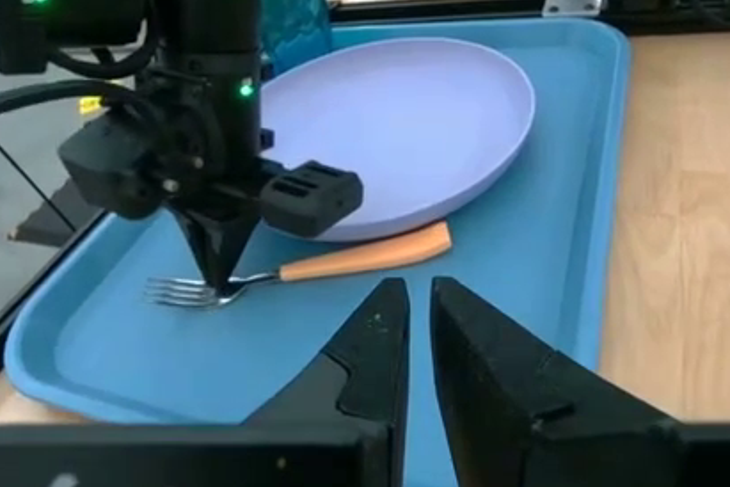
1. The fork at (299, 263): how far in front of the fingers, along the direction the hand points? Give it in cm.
Looks like 24.6 cm.
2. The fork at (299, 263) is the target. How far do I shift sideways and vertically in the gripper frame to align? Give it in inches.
To center the fork at (299, 263) on the tool axis, the gripper moves 2.1 in to the left and 4.1 in down.
